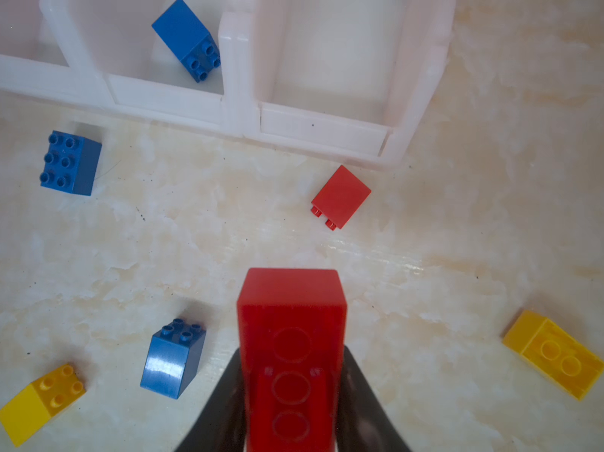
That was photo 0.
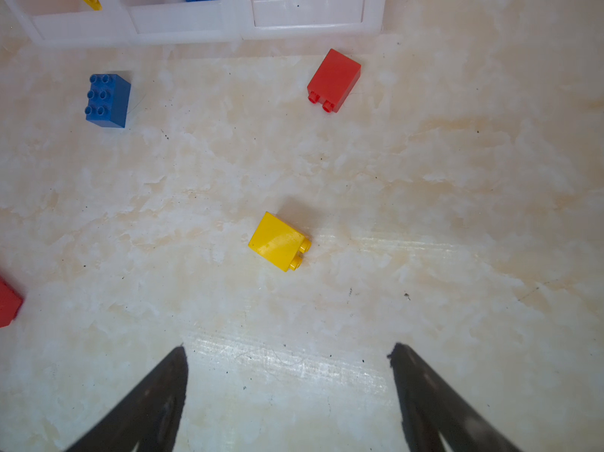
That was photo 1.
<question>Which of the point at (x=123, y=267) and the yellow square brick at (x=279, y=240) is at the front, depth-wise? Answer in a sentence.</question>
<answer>Between the point at (x=123, y=267) and the yellow square brick at (x=279, y=240), the one more in the foreground is the yellow square brick at (x=279, y=240).</answer>
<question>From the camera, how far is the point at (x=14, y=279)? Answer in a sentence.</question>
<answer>The camera sees the point at (x=14, y=279) at a depth of 286 mm.</answer>
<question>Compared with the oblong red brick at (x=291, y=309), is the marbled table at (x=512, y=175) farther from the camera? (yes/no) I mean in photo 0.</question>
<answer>yes</answer>
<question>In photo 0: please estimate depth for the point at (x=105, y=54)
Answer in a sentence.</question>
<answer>The estimated depth of the point at (x=105, y=54) from the camera is 177 mm.</answer>
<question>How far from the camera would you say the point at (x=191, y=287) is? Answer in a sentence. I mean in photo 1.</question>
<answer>Seen from the camera, the point at (x=191, y=287) lies at a depth of 250 mm.</answer>
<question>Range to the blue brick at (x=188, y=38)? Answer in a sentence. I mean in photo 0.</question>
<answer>The range from the camera to the blue brick at (x=188, y=38) is 188 mm.</answer>
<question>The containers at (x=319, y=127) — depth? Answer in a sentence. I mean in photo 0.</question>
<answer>The z-distance from the camera to the containers at (x=319, y=127) is 179 mm.</answer>
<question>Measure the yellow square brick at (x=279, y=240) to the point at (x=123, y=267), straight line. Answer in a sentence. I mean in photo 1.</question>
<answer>The Euclidean distance from the yellow square brick at (x=279, y=240) to the point at (x=123, y=267) measures 186 mm.</answer>
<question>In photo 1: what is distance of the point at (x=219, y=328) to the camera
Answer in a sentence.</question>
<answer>Seen from the camera, the point at (x=219, y=328) lies at a depth of 244 mm.</answer>
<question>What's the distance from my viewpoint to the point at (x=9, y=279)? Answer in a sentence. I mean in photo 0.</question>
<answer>The estimated depth of the point at (x=9, y=279) from the camera is 231 mm.</answer>
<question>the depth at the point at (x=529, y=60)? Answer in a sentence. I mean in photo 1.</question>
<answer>Looking through the camera, the point at (x=529, y=60) is about 210 mm away.</answer>
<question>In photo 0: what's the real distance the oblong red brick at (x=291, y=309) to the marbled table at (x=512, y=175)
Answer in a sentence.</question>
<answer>The real-world distance between the oblong red brick at (x=291, y=309) and the marbled table at (x=512, y=175) is approximately 235 mm.</answer>
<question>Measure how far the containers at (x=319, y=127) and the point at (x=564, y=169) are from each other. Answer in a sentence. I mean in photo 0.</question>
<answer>A straight line from the containers at (x=319, y=127) to the point at (x=564, y=169) would be 203 mm long.</answer>
